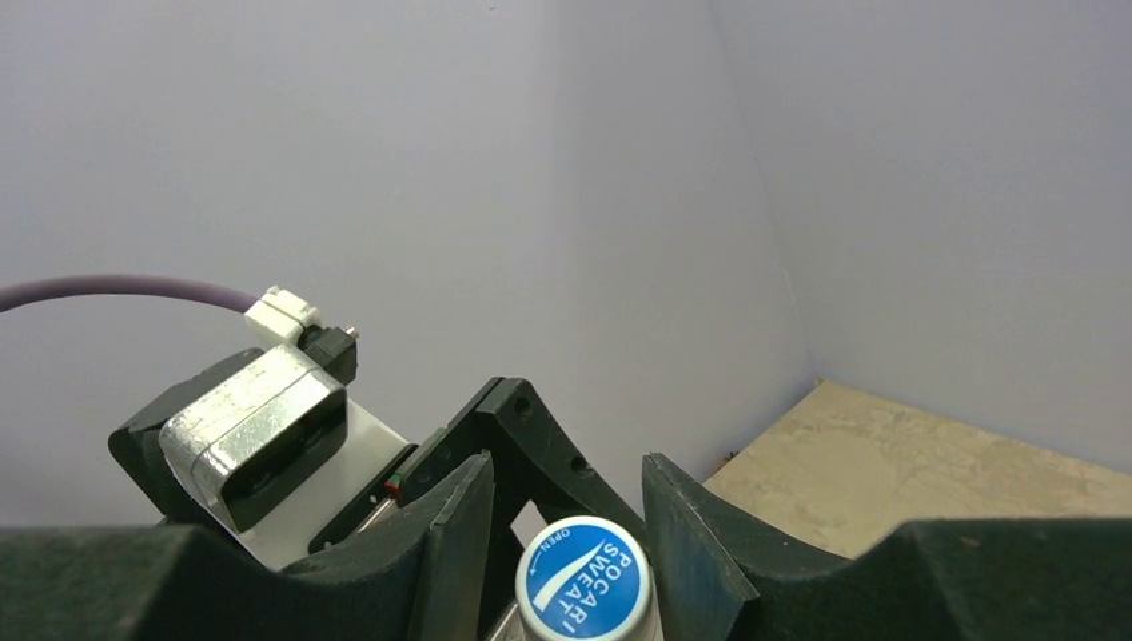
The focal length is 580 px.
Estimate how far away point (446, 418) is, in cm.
70.5
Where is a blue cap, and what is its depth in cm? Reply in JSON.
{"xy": [584, 577], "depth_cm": 11.8}
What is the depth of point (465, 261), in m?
0.679
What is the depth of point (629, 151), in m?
0.746
